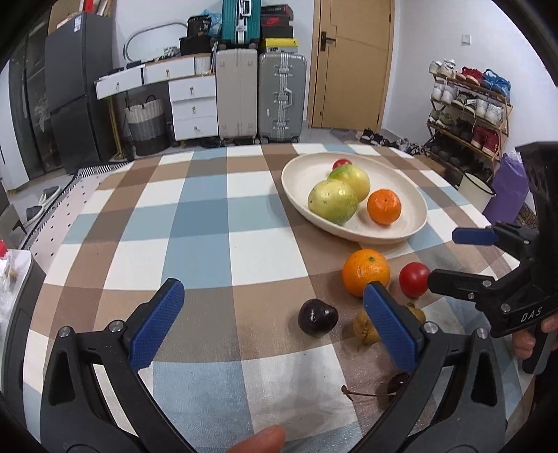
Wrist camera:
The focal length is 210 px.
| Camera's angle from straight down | 48° |
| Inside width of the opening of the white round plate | 19.1 cm |
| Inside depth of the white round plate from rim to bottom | 2.5 cm |
